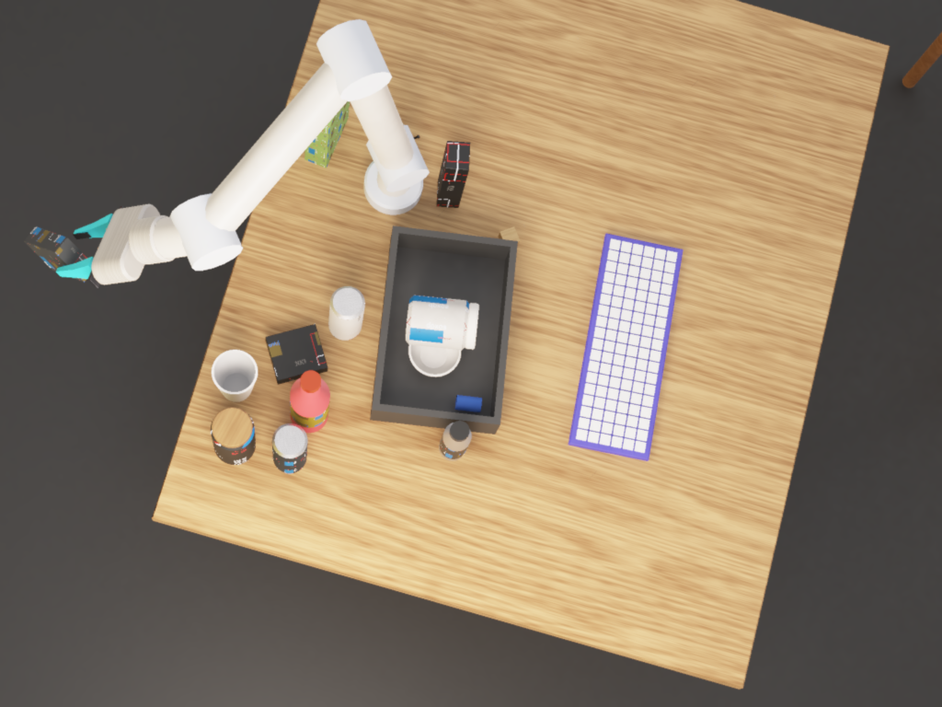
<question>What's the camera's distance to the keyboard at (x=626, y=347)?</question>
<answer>I'd say 2.90 m.</answer>
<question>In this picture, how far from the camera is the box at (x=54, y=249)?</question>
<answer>Depth: 2.53 m.</answer>
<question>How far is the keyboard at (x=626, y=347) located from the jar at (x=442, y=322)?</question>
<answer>Roughly 0.32 m in a straight line.</answer>
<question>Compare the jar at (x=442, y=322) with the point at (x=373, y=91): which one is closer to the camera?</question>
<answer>The point at (x=373, y=91), I think.</answer>
